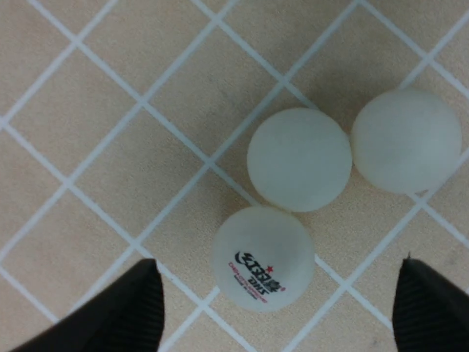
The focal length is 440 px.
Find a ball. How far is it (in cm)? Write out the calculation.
Pixel: (406, 133)
Edge pixels: (352, 148), (461, 133)
Span in pixels = sqrt((461 - 352)^2 + (148 - 133)^2) = 110 px
Physical span ≈ 3.8 cm
Distance from the camera = focal length * physical span / span in pixels = 440 * 3.8 / 110 = 15.2 cm
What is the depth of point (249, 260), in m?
0.15
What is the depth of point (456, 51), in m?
0.19
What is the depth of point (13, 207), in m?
0.19
